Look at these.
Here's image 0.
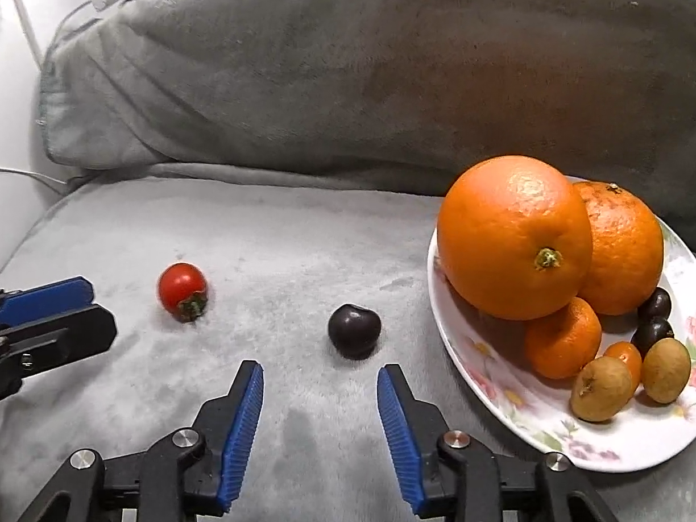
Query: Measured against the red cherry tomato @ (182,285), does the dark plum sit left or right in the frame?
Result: right
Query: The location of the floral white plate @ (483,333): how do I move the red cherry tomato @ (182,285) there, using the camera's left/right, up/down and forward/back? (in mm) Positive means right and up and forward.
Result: 147, -20, -52
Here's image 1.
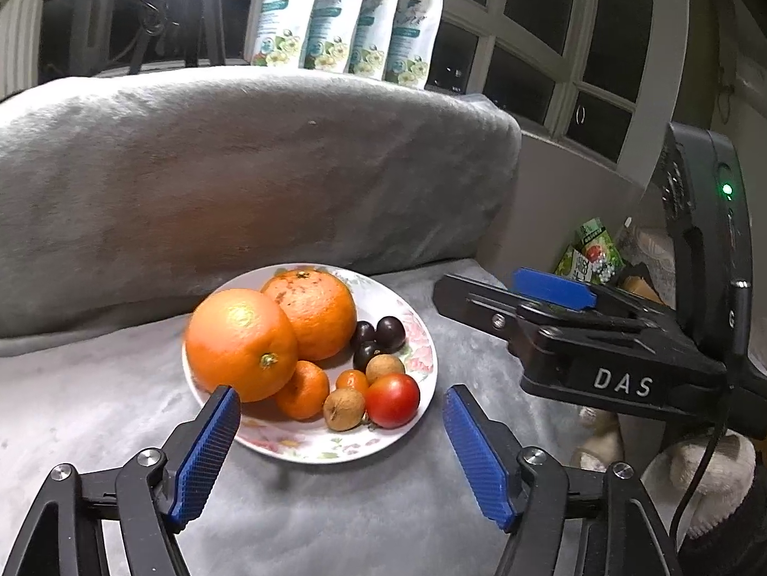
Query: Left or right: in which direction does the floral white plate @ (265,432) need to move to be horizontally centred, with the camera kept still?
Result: right
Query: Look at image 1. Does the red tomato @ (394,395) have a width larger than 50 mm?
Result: no
